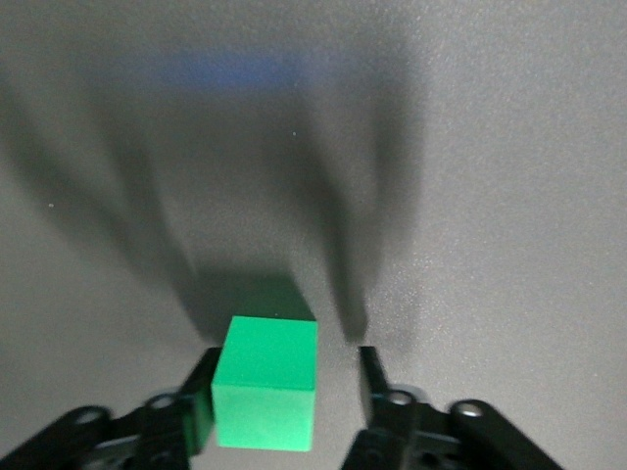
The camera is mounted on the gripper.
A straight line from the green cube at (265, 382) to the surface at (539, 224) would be 0.11 metres long.
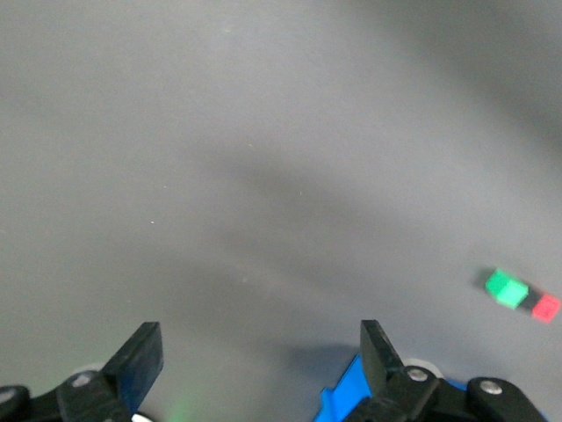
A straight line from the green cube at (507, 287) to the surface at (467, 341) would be 0.13 metres long.
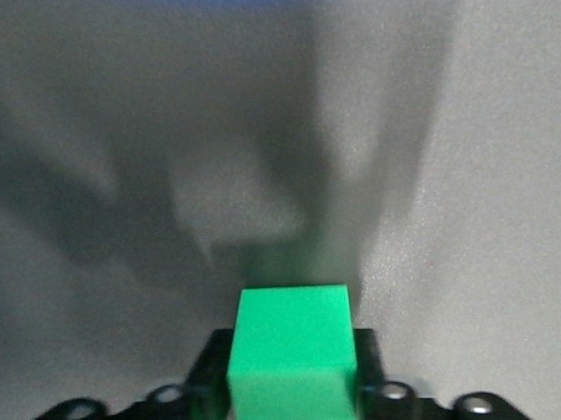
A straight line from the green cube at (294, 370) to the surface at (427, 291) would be 0.06 metres long.
